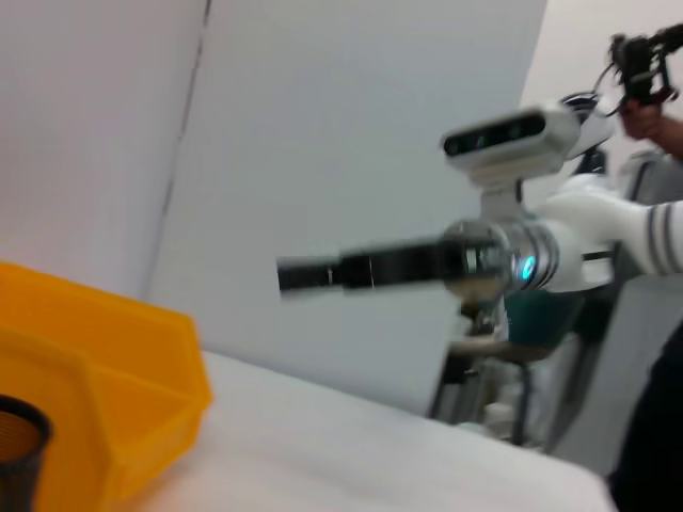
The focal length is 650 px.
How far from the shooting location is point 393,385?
821mm

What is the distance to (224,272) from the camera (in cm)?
84.9

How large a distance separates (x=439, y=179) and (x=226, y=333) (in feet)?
1.110

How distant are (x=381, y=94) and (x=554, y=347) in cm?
89.7

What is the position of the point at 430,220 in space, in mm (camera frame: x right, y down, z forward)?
(118, -47, 795)

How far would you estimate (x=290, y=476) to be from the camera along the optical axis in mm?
559

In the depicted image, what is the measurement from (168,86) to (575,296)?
1.018 meters

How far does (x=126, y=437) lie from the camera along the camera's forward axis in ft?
1.698

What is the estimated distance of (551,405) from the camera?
196.7 centimetres

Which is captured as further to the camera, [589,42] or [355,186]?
[589,42]

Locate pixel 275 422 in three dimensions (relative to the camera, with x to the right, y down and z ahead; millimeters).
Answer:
(-59, 168, 664)

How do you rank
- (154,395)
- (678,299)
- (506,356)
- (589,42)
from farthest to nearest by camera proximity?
(589,42) → (678,299) → (506,356) → (154,395)

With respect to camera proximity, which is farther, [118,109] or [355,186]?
[355,186]

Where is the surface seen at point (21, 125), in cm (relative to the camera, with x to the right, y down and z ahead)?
(-25.9, -11.1, 54.6)

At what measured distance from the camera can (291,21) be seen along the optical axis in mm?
792

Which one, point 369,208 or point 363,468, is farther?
point 369,208

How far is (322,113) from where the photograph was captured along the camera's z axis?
0.801m

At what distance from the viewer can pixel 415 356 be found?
0.814 meters

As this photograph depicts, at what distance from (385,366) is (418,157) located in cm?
26.4

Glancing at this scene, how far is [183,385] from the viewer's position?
1.705 feet

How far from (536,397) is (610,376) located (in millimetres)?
238

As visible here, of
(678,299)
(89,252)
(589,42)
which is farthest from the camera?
(589,42)

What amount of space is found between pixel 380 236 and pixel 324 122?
157 millimetres
